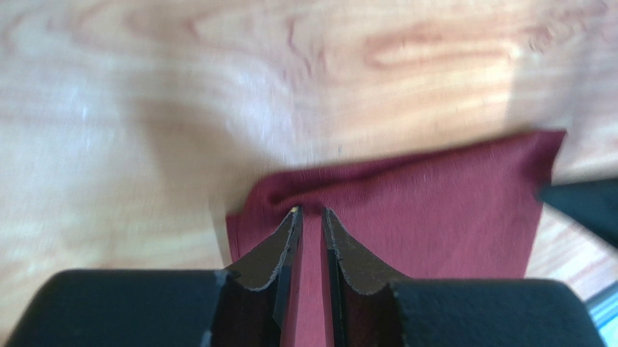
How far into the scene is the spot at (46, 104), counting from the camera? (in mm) Around 108 mm
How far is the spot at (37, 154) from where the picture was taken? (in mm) Around 112 mm
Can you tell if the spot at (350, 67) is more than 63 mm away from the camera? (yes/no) Yes
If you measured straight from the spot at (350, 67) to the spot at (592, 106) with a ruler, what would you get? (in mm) Around 249 mm
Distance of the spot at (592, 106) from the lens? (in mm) Around 268 mm
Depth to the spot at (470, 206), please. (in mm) Around 234 mm
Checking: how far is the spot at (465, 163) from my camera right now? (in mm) Around 214 mm
